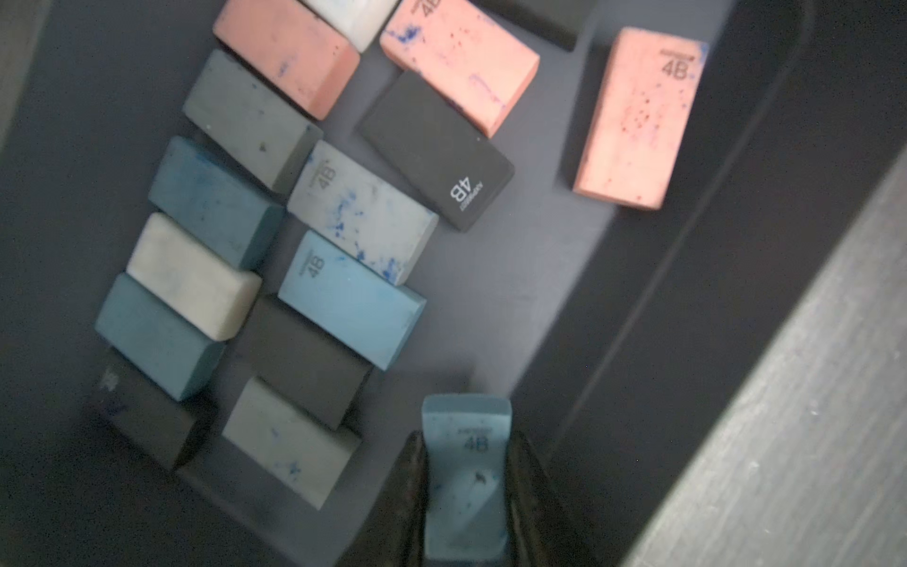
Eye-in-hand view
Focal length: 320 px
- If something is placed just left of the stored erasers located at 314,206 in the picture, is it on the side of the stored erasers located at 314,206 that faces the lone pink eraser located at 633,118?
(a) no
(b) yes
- a
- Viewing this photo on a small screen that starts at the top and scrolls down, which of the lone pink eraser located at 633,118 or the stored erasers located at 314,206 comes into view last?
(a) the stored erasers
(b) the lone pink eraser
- a
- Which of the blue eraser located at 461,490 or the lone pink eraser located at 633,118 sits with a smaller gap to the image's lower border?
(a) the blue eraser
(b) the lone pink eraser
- a
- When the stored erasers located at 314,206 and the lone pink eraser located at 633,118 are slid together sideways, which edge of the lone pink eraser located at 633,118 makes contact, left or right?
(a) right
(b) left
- b
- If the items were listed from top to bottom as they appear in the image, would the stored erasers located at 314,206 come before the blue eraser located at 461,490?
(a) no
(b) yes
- b
